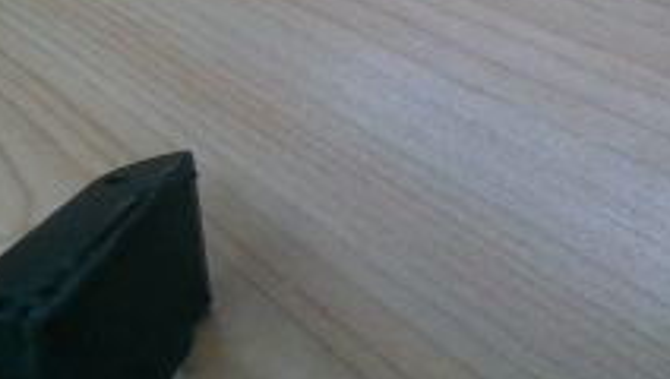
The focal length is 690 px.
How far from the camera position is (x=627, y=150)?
10.4 cm

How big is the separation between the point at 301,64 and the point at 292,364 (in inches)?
1.95

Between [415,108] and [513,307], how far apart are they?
3.6 centimetres

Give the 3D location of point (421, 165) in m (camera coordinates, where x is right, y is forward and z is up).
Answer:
(0.014, 0.108, 0.004)

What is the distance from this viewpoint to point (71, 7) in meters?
0.13

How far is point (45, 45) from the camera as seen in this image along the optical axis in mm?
127

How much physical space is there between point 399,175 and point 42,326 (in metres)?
0.06

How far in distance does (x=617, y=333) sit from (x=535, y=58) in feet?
0.15

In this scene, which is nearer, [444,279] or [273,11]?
[444,279]

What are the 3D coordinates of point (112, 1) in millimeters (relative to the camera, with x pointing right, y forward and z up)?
(-40, 129, 34)

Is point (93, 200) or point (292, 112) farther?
point (292, 112)

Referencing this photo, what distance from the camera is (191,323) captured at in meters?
0.10

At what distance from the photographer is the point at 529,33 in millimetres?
115

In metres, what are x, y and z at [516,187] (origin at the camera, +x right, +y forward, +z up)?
(0.028, 0.104, 0.000)

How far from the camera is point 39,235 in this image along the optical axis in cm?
7.1

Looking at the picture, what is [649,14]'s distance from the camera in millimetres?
113

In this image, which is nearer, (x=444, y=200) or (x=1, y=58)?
(x=444, y=200)

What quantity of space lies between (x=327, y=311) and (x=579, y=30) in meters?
0.06

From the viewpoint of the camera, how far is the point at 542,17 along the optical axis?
0.12 meters

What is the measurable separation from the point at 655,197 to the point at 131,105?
0.09 meters

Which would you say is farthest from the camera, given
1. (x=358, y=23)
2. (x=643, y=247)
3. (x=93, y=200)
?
(x=358, y=23)

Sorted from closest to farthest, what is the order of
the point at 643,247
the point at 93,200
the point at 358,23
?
the point at 93,200 < the point at 643,247 < the point at 358,23

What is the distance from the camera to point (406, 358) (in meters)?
0.10
